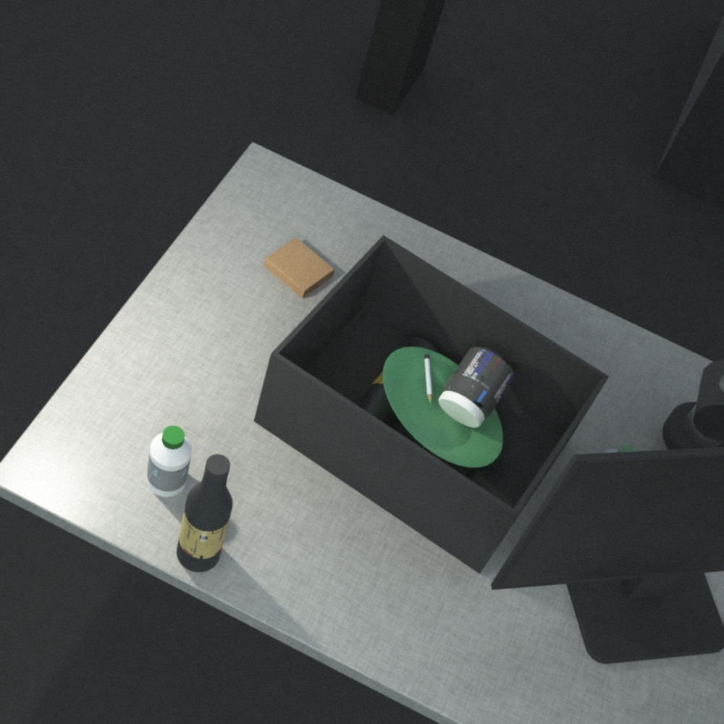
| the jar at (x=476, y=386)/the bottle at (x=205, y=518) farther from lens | the jar |
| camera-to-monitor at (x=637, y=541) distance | 1.63 m |
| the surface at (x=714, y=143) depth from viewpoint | 3.38 m |
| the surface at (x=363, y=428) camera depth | 1.73 m |
